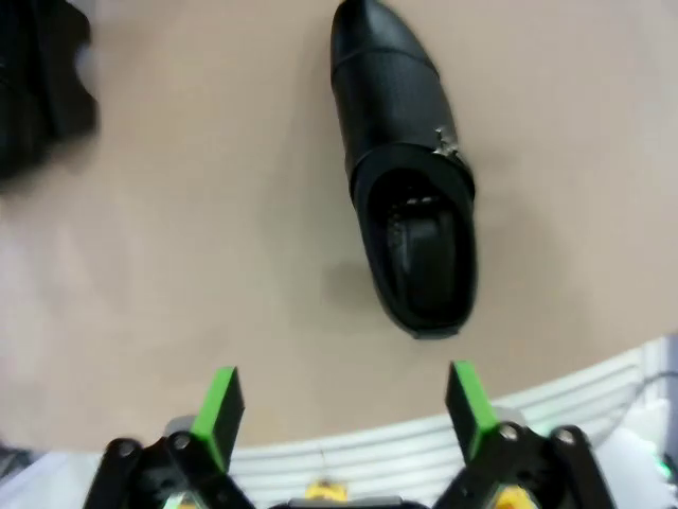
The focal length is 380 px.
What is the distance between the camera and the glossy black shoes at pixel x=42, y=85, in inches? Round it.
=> 10 inches
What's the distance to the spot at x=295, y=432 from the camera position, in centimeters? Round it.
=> 36 centimeters
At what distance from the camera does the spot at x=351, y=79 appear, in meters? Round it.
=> 0.26 meters
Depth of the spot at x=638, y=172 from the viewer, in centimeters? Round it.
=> 27 centimeters
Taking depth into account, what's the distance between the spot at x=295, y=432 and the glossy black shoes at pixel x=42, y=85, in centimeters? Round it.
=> 43 centimeters
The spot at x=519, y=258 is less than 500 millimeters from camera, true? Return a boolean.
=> true
